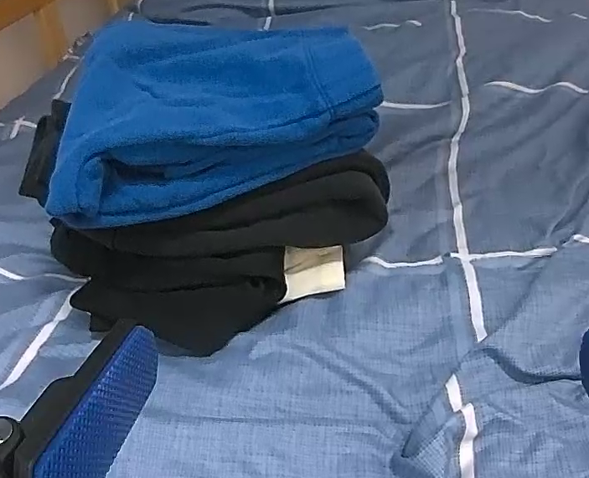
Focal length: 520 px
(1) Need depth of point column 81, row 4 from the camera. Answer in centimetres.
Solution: About 104.7 cm
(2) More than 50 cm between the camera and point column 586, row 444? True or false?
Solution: False
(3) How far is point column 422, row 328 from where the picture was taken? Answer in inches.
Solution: About 13.9 in
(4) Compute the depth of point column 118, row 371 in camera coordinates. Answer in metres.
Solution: About 0.098 m
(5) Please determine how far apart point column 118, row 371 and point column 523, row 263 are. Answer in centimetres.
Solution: About 35.9 cm
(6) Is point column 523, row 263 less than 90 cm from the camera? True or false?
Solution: True
